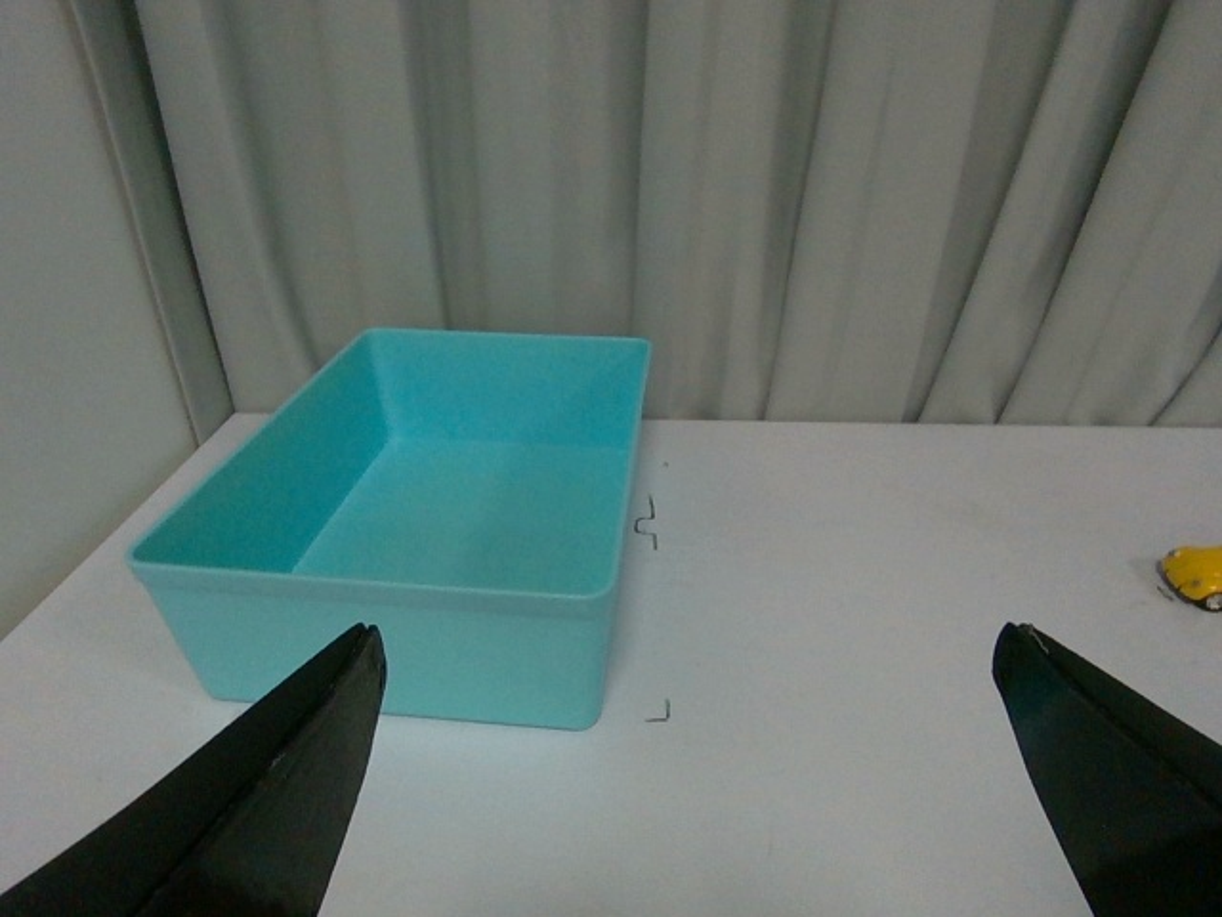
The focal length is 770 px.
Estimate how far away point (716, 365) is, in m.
0.634
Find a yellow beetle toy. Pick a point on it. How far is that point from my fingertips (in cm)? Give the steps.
Where the fingertips would meet: at (677, 630), depth ≈ 10.2 cm
Yellow beetle toy: at (1196, 572), depth ≈ 49.8 cm
Forward = object depth − fingertip depth = 49.8 − 10.2 = 39.6 cm
Right of the fingertips ≈ 37.8 cm
Down from the fingertips ≈ 4.6 cm
Distance = √(forward² + right² + down²) = √(39.6² + 37.8² + 4.6²) = 54.9 cm
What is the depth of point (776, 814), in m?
0.362
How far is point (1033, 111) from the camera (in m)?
0.527
